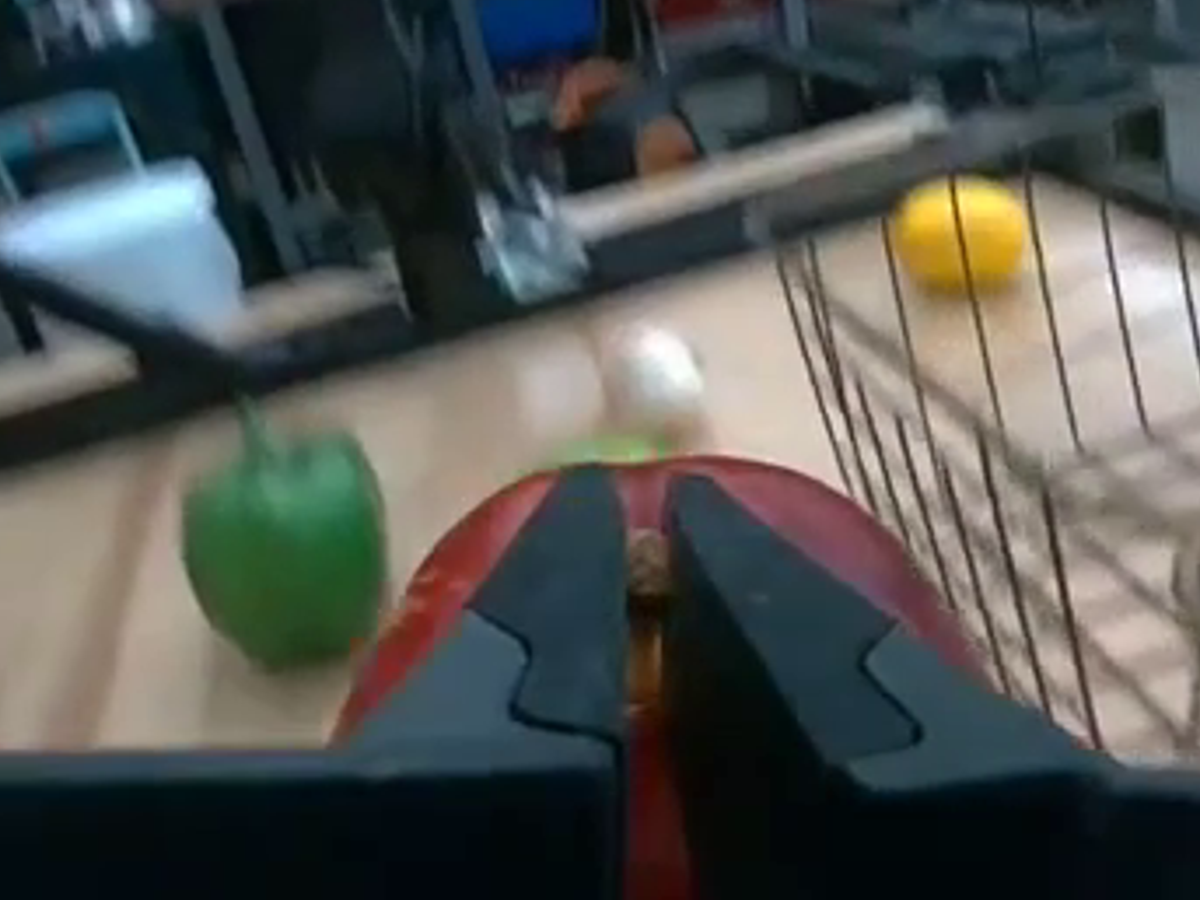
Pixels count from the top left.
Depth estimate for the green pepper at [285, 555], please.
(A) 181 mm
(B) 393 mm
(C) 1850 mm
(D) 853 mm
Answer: (B)
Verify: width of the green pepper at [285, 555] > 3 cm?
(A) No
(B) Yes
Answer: (B)
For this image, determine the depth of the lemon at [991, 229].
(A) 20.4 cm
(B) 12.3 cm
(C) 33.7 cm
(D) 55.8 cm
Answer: (D)
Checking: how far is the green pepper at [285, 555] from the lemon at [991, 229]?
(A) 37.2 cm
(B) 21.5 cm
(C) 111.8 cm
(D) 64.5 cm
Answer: (A)
